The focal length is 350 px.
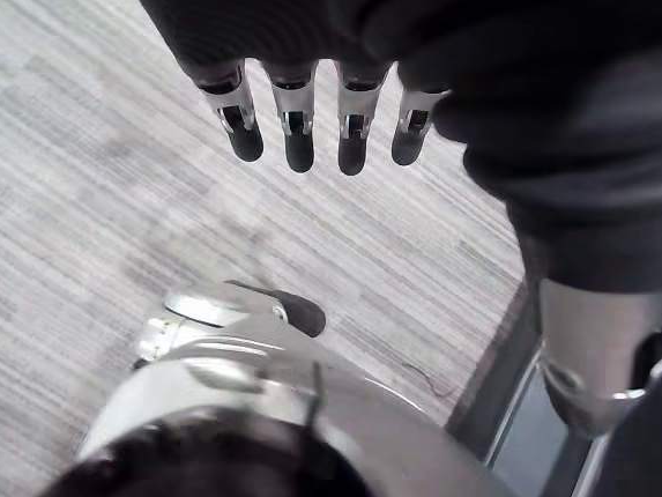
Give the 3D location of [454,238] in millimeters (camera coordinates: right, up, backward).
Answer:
(230, 18, -642)

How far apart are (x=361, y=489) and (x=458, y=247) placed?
22.88 inches

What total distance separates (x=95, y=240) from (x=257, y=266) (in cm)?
24.2

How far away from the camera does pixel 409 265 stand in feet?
2.044

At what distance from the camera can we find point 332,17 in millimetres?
69

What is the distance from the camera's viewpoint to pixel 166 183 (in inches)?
22.19

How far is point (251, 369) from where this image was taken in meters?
0.158

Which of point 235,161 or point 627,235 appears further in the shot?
point 235,161

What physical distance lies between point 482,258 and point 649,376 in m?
0.608

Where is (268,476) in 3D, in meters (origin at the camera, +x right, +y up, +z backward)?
(-0.020, -0.075, -0.115)

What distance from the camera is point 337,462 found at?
0.117 meters

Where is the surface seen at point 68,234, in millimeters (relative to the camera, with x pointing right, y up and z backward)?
(-392, 22, -534)

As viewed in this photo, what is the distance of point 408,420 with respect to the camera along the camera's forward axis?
14.9 cm

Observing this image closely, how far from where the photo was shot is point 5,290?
1.678 ft

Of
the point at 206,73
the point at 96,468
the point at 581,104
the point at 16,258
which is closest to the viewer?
the point at 581,104

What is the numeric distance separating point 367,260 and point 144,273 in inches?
14.14

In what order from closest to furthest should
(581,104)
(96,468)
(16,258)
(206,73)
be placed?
(581,104) → (206,73) → (96,468) → (16,258)

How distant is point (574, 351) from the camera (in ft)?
0.260

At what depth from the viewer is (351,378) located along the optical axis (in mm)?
172

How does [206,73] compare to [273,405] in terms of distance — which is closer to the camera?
[206,73]

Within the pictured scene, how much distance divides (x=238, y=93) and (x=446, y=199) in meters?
0.581

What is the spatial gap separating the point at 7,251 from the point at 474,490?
2.154 feet

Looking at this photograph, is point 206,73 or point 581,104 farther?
point 206,73
